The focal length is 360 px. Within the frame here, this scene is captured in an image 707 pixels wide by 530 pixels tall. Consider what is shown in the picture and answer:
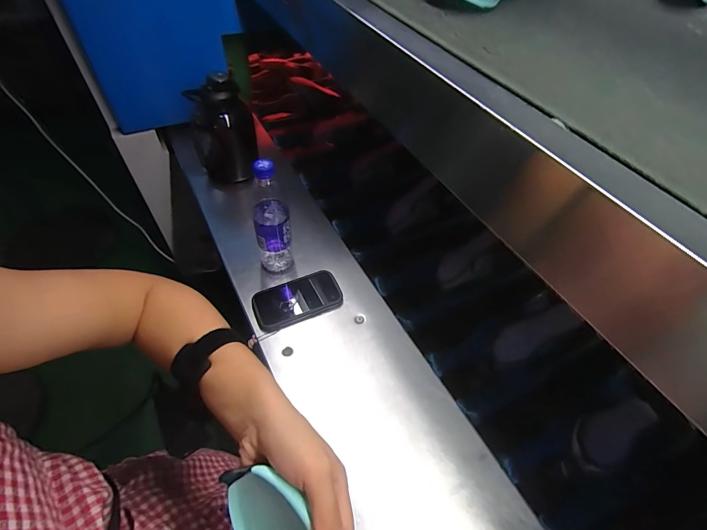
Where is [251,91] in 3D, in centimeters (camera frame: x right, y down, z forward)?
(-35.4, -60.2, 123.9)

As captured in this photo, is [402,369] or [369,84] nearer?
[402,369]

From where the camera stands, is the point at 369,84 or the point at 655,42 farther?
the point at 369,84

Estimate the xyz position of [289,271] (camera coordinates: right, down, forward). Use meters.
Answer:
(-0.124, 0.013, 0.694)

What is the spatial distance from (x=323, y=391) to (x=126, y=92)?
150.4 cm

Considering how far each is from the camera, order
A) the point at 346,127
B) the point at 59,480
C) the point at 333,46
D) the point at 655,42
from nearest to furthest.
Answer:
the point at 59,480 < the point at 655,42 < the point at 333,46 < the point at 346,127

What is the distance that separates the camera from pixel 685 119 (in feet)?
1.072

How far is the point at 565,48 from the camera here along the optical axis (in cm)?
40.8

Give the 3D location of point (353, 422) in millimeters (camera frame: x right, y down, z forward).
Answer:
(0, 240, 544)

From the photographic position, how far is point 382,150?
1007 mm

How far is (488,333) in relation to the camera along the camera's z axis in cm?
67.5

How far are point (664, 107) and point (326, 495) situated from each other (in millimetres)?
449

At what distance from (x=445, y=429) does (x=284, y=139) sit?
91.4 centimetres

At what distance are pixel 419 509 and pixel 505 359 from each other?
0.303 m

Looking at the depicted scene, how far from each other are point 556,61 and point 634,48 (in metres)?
0.131

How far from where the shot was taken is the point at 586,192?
1.701 ft

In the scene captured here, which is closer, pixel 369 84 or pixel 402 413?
pixel 402 413

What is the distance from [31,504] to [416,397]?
0.463 meters

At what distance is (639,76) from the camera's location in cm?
38.0

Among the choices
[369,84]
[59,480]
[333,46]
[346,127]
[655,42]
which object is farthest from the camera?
[346,127]

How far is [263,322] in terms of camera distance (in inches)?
24.65

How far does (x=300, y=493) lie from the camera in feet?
0.803

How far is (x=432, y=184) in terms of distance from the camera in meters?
0.878
